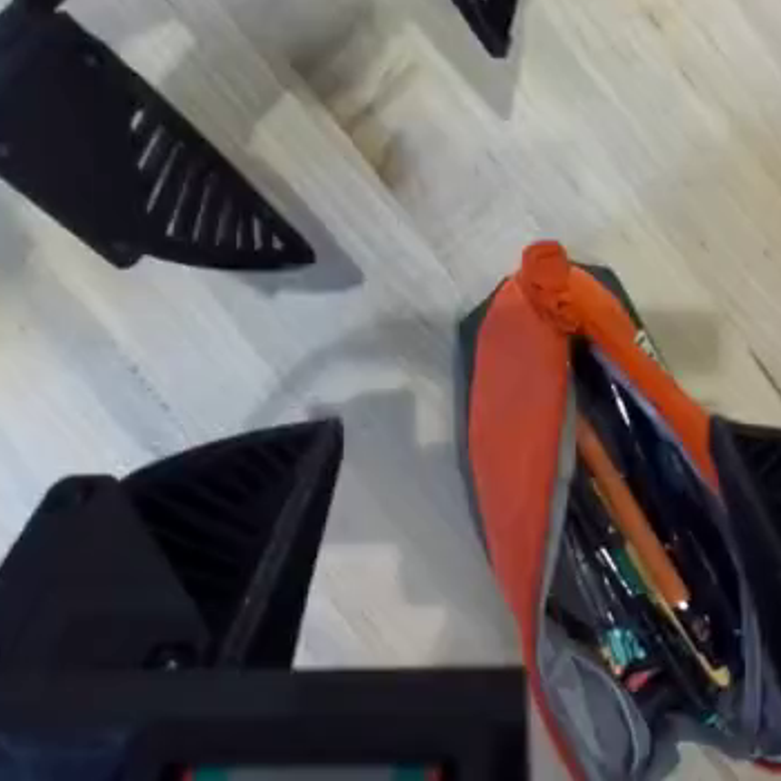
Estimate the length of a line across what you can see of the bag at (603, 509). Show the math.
Real size ≈ 22.4 cm
Endpoints: (534, 247), (664, 741)
Size in the image = √((664 − 534)² + (741 − 247)²) = 511 px
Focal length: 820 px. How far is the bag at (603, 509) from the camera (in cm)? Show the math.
Depth = focal length × real size ÷ size in the image = 820 × 22.4 ÷ 511 = 35.9 cm
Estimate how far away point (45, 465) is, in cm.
36.1
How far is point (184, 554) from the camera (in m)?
0.133
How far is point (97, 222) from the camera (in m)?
0.211
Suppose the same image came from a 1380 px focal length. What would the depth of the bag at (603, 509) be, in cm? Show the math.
Depth = focal length × real size ÷ size in the image = 1380 × 22.4 ÷ 511 = 60.5 cm
